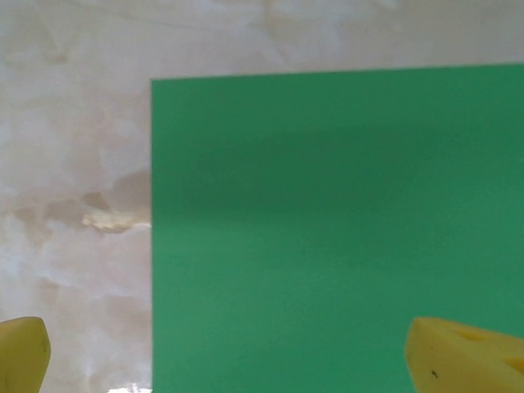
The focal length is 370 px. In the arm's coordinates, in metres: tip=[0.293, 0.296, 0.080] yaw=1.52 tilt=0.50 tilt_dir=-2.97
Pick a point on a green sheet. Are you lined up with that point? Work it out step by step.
Green sheet: at (334, 206)
Where the gripper would land: (245, 280)
Offset right in the picture ≈ 0.038 m
Offset up in the picture ≈ 0.033 m
Picture right, in the arm's axes = (cos(yaw), sin(yaw)) = (cos(1.52), sin(1.52)) = (0.051, 0.999)
Picture up, in the arm's axes = (-sin(yaw), cos(yaw)) = (-0.999, 0.051)
Move = offset right · picture right + offset up · picture up = 0.038 · (0.051, 0.999) + 0.033 · (-0.999, 0.051) = (-0.031, 0.040) m
Goal = tip + move = (0.293, 0.296) + (-0.031, 0.040) = (0.262, 0.336) m
Length of the move = √((-0.031)² + 0.040²) = 0.051 m
Lined up (within 0.02 m)? 0.051 ≥ 0.02, so no
